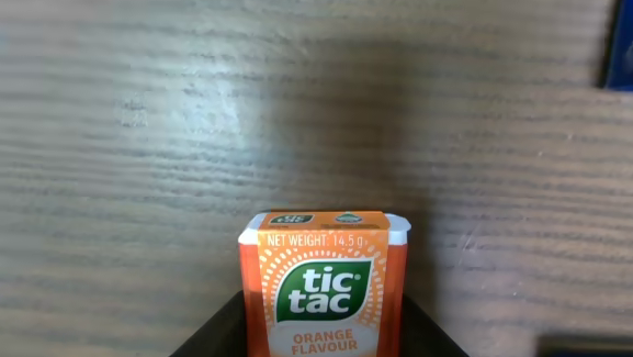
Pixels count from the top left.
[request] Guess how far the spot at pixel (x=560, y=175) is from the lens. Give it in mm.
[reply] From where the picture was taken, the spot at pixel (x=560, y=175) is about 96 millimetres away.
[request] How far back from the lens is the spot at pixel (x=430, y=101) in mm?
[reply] The spot at pixel (x=430, y=101) is at a depth of 92 millimetres.
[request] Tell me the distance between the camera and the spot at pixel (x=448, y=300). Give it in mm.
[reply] From the look of it, the spot at pixel (x=448, y=300) is 102 millimetres from the camera.
